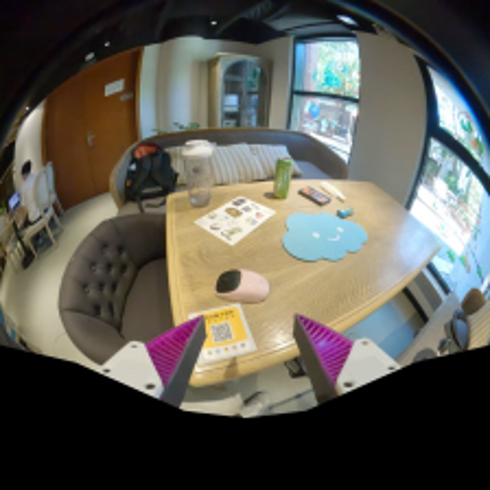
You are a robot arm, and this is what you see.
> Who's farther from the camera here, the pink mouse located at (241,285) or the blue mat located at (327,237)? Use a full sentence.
Comparing the blue mat located at (327,237) and the pink mouse located at (241,285), the more distant object is the blue mat.
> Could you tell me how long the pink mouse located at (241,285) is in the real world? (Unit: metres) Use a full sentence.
Physically, the pink mouse located at (241,285) is about 0.097 metres in length.
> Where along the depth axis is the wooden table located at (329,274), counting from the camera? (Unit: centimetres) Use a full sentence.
Along the camera's viewing axis, the wooden table located at (329,274) is 41.8 centimetres out.
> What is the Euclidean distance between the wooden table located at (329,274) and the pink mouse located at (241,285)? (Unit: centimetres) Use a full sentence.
A straight line from the wooden table located at (329,274) to the pink mouse located at (241,285) would be 21.7 centimetres long.
